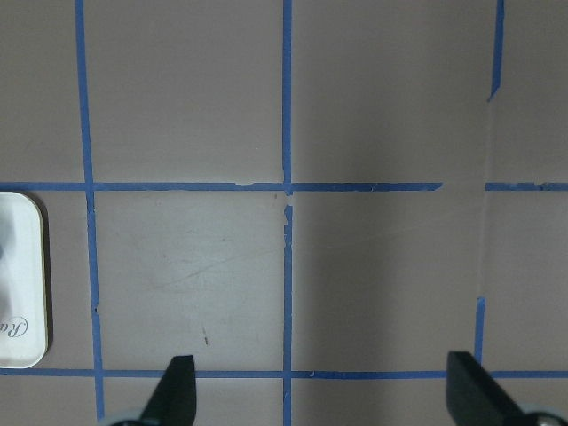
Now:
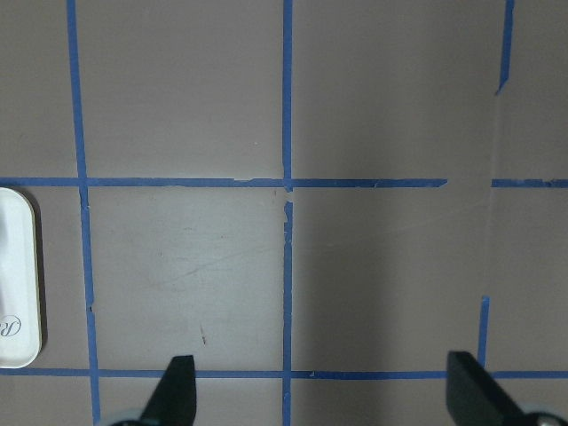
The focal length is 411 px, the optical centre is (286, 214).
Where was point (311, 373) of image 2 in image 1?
[312, 373]
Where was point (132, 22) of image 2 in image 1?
[138, 33]
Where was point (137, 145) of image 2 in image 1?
[142, 151]
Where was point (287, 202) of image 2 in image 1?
[287, 206]
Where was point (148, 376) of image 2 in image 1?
[151, 376]
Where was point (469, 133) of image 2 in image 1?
[463, 138]
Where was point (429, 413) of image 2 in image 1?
[428, 413]
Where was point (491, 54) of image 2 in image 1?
[483, 62]
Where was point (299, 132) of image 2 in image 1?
[298, 138]
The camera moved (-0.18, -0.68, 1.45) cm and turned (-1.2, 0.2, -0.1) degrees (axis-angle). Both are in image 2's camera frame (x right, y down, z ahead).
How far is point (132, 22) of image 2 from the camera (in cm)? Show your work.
In image 1: (138, 33)
Lens distortion: small
Without the rotation = (138, 33) rotated by (1.2, -0.2, 0.1) degrees = (135, 22)
Parallax in x = 135 - 132 = 3 px, too small to triangulate
Depth by eye ≈ 45.5 cm
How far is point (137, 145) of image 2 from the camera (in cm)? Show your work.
In image 1: (142, 151)
Lens distortion: small
Without the rotation = (142, 151) rotated by (1.2, -0.2, 0.1) degrees = (140, 142)
Parallax in x = 140 - 137 = 3 px, too small to triangulate
Depth by eye ≈ 47.5 cm
